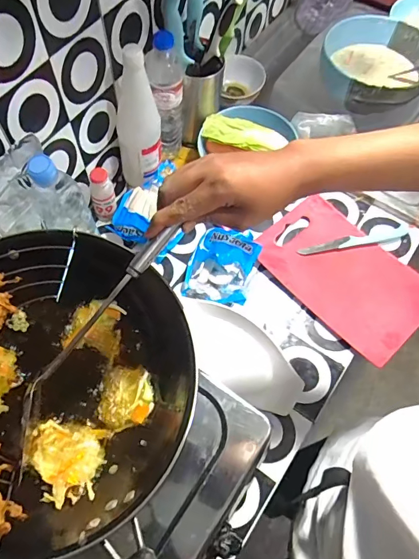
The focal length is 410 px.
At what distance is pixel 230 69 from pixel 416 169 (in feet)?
2.009

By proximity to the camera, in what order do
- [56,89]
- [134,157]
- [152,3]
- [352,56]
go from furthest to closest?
[352,56] > [134,157] > [152,3] > [56,89]

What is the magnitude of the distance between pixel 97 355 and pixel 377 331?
0.443 m

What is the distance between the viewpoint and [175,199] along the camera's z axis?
1.197 feet

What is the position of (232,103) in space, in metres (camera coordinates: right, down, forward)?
(0.041, -0.338, 0.795)

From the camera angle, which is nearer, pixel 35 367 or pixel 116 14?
pixel 35 367

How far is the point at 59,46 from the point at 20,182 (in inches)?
7.19

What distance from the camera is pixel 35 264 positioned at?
44.5 centimetres

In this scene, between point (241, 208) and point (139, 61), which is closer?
point (241, 208)

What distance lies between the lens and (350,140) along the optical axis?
0.390 m

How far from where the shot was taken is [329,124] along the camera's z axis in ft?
2.618

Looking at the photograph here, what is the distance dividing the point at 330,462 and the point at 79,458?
0.317 m

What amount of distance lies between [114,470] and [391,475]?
25.5 centimetres

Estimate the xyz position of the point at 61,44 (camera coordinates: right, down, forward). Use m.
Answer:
(-0.184, -0.290, 0.490)

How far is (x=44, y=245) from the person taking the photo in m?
0.442

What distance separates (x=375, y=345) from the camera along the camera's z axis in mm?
653

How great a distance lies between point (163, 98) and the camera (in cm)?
65.9

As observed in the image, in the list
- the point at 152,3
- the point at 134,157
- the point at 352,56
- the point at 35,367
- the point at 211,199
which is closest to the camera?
the point at 211,199

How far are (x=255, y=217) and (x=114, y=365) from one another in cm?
23.2

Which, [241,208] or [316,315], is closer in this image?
[241,208]

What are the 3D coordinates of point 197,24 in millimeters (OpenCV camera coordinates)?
(-21, -410, 663)

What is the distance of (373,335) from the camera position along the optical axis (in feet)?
2.180

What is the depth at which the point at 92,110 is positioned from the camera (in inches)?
23.81
